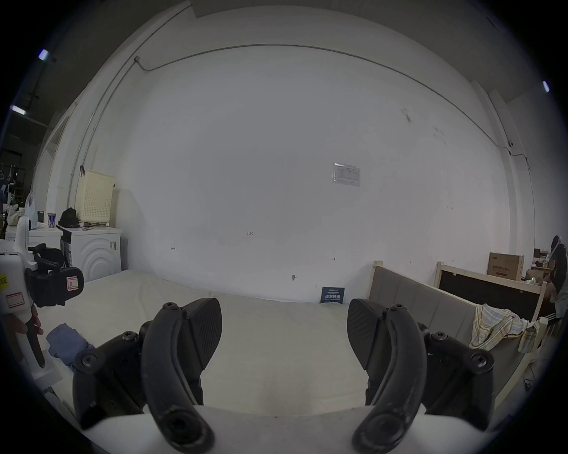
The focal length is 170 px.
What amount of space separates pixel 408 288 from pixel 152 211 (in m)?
1.920

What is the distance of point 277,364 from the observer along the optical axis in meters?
0.495

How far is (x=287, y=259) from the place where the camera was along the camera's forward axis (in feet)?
3.850

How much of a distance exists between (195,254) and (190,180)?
0.590 metres

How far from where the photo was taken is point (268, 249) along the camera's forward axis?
117.5 cm

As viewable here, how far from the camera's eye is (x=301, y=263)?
3.849 ft

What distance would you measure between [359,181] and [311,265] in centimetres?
73.8

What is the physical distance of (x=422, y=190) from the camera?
118.0 centimetres

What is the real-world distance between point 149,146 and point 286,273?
5.787 feet

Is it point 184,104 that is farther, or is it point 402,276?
point 184,104

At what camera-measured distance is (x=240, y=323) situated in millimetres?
759

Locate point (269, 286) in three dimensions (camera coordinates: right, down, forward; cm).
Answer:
(-10.8, 43.2, 116.7)

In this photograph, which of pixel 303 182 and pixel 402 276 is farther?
pixel 303 182

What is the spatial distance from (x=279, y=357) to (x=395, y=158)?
1629 mm

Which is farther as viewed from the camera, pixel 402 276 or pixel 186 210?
pixel 186 210

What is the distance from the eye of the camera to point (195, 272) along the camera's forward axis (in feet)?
3.828

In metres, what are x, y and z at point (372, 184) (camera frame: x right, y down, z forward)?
(0.698, -0.341, 1.184)

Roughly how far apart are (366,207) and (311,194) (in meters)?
0.439

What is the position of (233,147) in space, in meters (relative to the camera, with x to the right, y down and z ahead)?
(-0.392, -0.622, 1.184)

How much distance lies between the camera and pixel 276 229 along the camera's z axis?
1.178 m

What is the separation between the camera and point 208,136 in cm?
118.4
